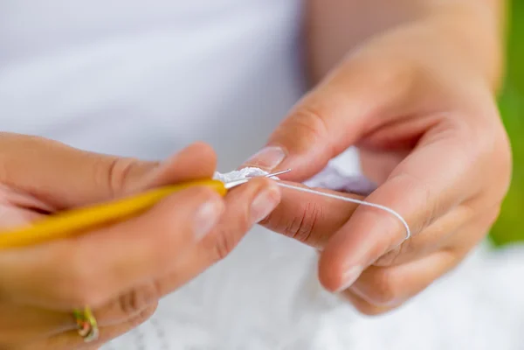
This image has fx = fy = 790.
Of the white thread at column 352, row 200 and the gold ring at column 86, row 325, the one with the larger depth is the white thread.
